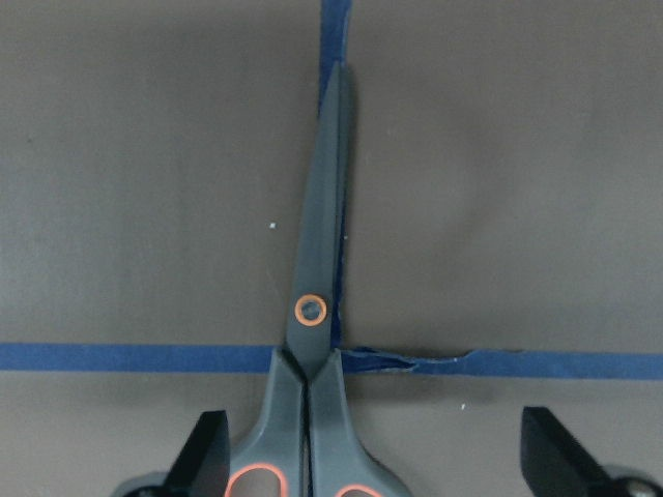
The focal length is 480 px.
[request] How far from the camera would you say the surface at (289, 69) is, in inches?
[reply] ~6.5 inches
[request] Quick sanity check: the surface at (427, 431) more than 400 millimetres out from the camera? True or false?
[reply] false
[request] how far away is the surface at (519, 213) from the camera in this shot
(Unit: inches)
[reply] ~6.8 inches
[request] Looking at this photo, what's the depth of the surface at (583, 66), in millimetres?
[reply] ~167 millimetres
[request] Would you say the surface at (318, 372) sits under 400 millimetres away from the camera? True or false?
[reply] true
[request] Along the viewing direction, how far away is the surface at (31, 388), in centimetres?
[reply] ~17.4 centimetres
